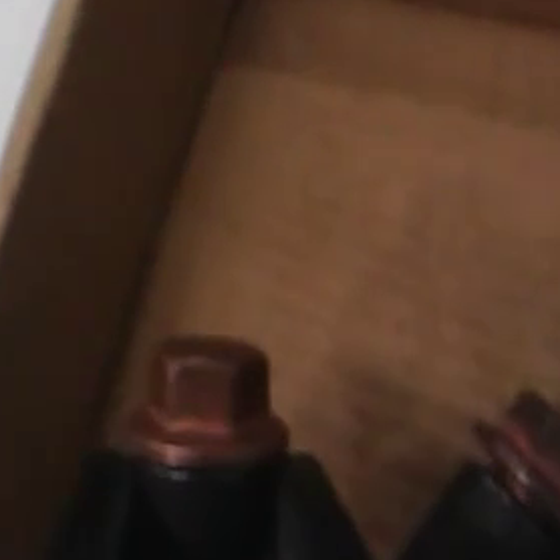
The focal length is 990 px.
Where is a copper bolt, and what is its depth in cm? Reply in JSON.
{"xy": [204, 415], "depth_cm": 10.4}
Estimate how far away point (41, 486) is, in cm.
16.9
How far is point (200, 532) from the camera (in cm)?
10.0
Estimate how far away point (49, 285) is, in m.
0.157
